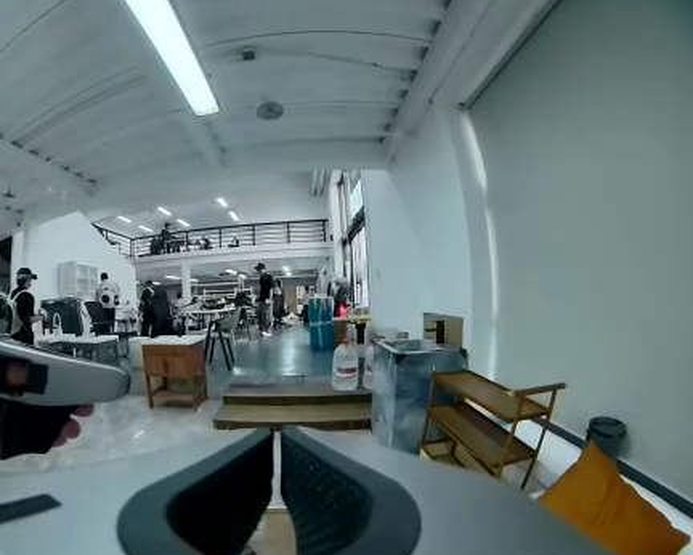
(1) What's the depth to point 292,387 (m)? No need to be exact.
Solution: 2.3
(2) What's the depth to point 448,247 (m)? No need to be exact.
Solution: 1.9
(3) What's the depth to point 185,183 (m)? No need to be exact.
Solution: 2.3
(4) What's the depth to point 416,170 (m)? No need to be exact.
Solution: 2.2
(5) What's the depth to point 279,380 (m)? No need to be exact.
Solution: 2.4
(6) What's the depth to point 329,225 (m)? No need to be exact.
Solution: 5.8
